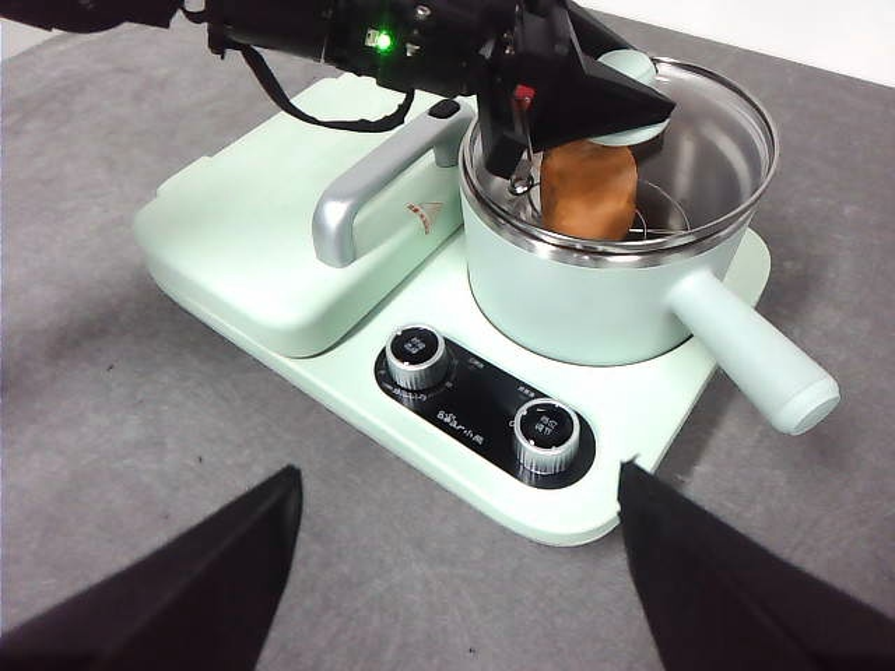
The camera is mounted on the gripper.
Looking at the gripper, is the orange-brown potato at pixel x=589, y=181 off to its left or its right?
Answer: right
How much up or down, in gripper terms, separates the jaws' aim from the orange-brown potato at pixel x=589, y=181 in mm? Digits only. Count down as positive.
Answer: -27
How far to the side of the end effector does the pot at pixel x=579, y=301 lie in mm? Digits only. Use signs: + is right.
Answer: 61
Along the direction of approach, how far does the pot at pixel x=579, y=301 lie ahead of the tips in mm? Digits only.
Answer: 198
